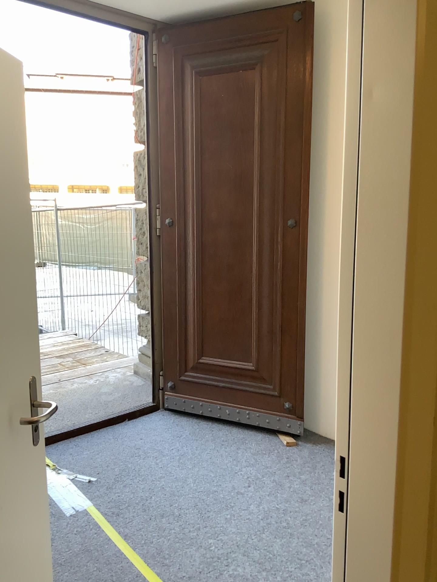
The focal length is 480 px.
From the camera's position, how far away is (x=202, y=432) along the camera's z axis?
3.50 meters

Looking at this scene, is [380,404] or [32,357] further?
[32,357]

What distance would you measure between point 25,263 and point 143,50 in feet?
8.90

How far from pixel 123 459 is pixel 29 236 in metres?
2.16

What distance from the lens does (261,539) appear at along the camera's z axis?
2.34 meters

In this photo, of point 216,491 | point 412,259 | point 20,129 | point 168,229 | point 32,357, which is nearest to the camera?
point 412,259

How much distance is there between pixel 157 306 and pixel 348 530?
9.49 ft

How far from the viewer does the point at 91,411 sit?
3768mm

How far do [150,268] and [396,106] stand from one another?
3.05 meters

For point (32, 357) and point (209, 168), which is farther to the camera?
point (209, 168)

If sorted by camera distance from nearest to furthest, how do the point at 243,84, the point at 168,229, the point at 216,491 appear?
1. the point at 216,491
2. the point at 243,84
3. the point at 168,229

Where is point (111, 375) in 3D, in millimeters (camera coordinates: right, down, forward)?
(-1015, 867, 4625)

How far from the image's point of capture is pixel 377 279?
35.7 inches

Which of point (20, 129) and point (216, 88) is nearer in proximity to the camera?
point (20, 129)

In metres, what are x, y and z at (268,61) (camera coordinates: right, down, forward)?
(0.33, -1.44, 3.12)

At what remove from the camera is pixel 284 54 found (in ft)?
10.1

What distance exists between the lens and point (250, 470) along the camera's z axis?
2.97 metres

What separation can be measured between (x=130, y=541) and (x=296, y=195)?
2.19m

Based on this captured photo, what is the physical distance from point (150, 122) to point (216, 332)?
5.32 feet

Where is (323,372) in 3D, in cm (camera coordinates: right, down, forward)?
(74, 62, 340)

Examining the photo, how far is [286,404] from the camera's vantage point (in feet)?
11.1

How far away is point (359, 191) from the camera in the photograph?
3.04ft

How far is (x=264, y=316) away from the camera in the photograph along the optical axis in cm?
335
